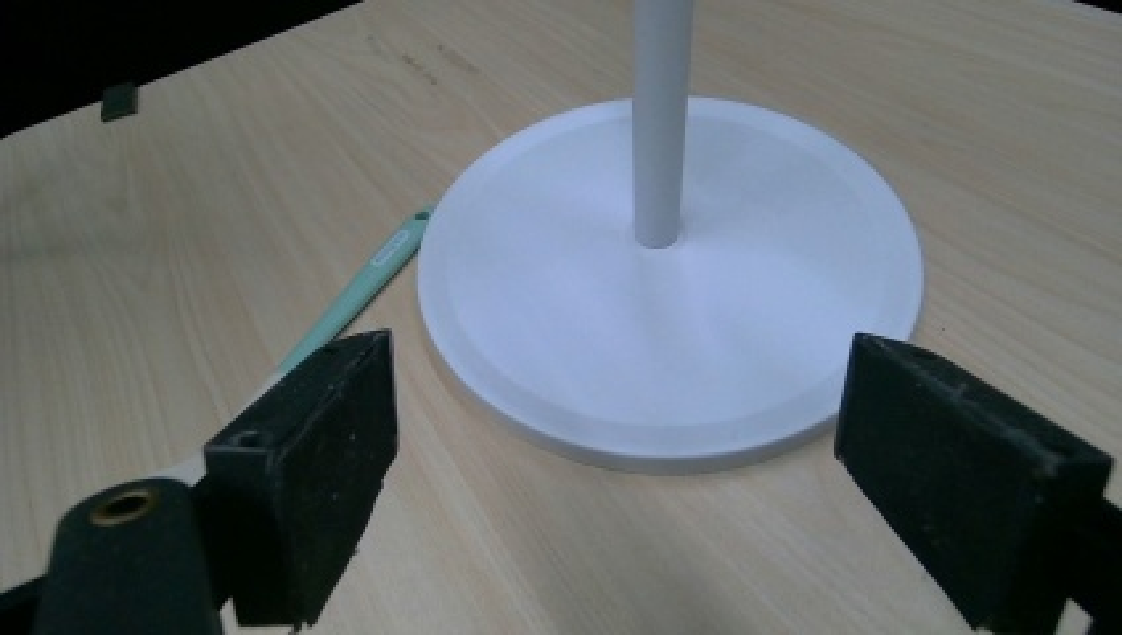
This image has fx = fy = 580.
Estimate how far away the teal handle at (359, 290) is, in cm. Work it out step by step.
True size ≈ 10.0 cm
Endpoints: (280, 375), (430, 215)
Size in pixels = √((430 − 280)² + (375 − 215)²) = 219 px
Distance from the camera = focal length × true size ÷ size in pixels = 580 × 10.0 ÷ 219 = 26.5 cm
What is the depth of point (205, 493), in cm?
6.2
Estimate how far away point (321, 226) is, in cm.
29.2
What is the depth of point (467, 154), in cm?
31.5
